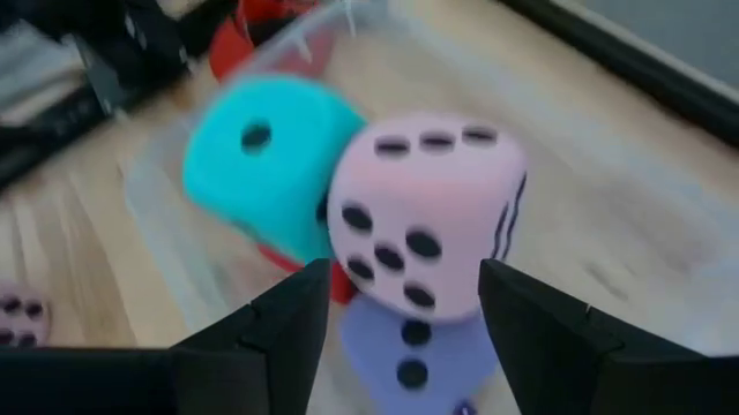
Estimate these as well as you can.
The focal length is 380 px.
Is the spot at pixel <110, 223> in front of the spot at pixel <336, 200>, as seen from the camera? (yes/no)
No
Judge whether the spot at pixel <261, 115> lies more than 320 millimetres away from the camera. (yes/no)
No
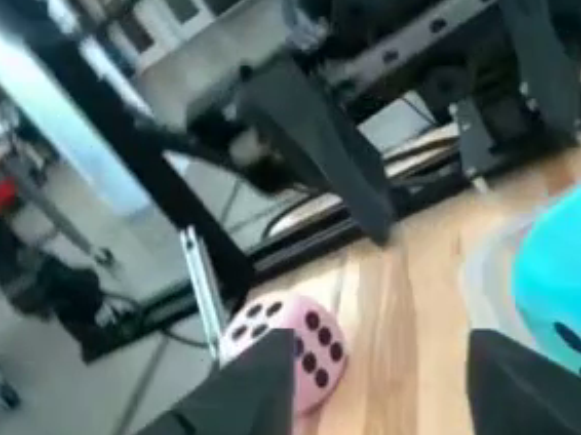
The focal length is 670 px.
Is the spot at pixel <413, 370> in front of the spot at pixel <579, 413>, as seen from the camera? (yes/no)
No
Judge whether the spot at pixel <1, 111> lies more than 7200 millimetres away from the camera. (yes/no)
No
